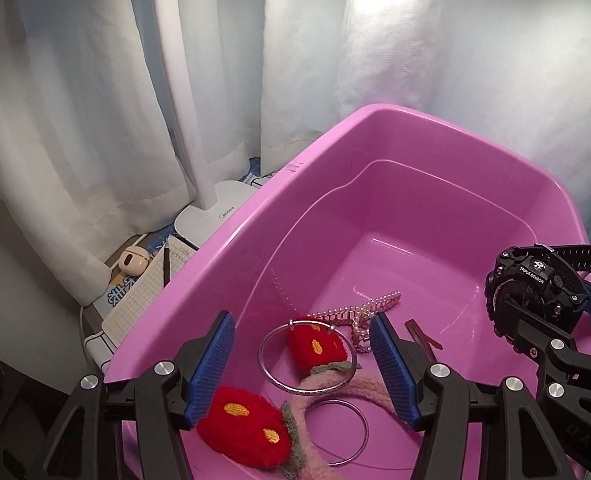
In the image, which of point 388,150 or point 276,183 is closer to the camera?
point 276,183

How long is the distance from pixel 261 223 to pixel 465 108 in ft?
0.974

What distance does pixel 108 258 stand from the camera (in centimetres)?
36.5

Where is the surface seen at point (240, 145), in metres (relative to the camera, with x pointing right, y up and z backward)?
(-0.093, 0.159, -0.431)

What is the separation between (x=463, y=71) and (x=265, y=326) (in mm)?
351

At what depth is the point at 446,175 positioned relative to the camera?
26.2cm

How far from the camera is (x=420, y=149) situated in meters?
0.262

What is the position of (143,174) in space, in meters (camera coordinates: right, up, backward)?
(-0.207, 0.090, -0.320)

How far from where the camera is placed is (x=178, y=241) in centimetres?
37.0

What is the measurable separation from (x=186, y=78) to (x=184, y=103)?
0.105ft

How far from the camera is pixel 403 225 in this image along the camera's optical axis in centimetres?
33.5

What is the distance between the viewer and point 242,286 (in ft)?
0.532

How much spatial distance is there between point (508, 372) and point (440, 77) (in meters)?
0.319

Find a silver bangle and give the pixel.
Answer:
[307,359]

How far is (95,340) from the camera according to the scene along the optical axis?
0.906 ft

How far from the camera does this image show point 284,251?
0.196 metres

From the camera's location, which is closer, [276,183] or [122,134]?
[276,183]

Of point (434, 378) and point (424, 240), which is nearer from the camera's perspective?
point (434, 378)
